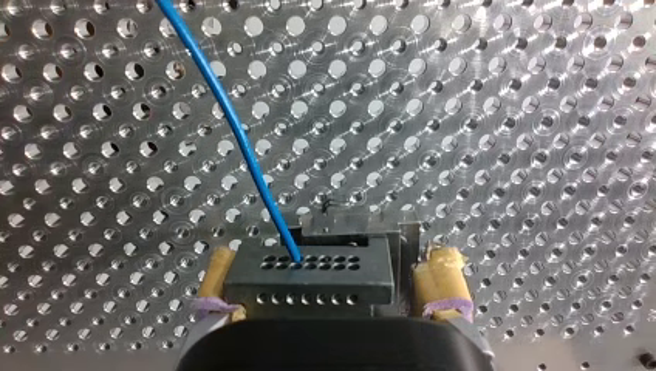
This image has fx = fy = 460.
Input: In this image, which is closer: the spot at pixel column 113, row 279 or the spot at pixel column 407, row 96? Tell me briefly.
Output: Should be the spot at pixel column 407, row 96.
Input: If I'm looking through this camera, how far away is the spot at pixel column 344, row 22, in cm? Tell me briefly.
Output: Maybe 22.3 cm.
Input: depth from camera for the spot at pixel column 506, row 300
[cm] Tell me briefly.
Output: Depth: 29.3 cm.
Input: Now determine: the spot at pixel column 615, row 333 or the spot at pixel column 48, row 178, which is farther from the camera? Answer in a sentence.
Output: The spot at pixel column 615, row 333 is farther.
